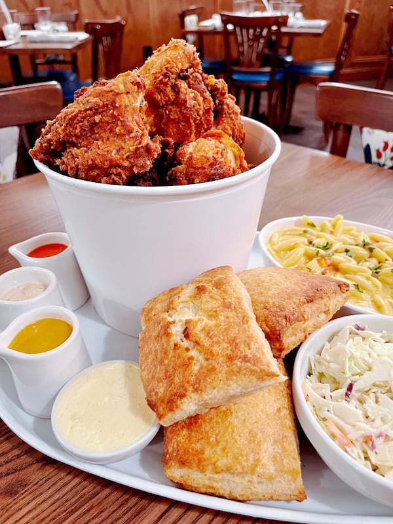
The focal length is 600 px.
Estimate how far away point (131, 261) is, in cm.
44.8
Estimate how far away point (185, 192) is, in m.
0.409
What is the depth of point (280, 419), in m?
0.400
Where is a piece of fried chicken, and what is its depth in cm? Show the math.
Position in the image: (102, 133)
Opposite edges: (43, 162), (145, 109)
Span in the image = √((145 − 43)² + (162 − 109)²) = 115 px
Real span ≈ 8.2 cm
Distance = focal length × real span / span in the image = 600 × 8.2 / 115 = 42.8 cm
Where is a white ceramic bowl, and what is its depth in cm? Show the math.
Position in the image: (161, 230)
Opposite edges: (78, 263), (265, 187)
Span in the image = √((265 − 78)² + (263 − 187)²) = 202 px
Real span ≈ 15.0 cm
Distance = focal length × real span / span in the image = 600 × 15.0 / 202 = 44.6 cm
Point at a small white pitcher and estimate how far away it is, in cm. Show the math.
Position in the image: (56, 266)
Opposite edges: (29, 238), (87, 299)
Span in the image = √((87 − 29)² + (299 − 238)²) = 84 px
Real span ≈ 7.4 cm
Distance = focal length × real span / span in the image = 600 × 7.4 / 84 = 52.9 cm
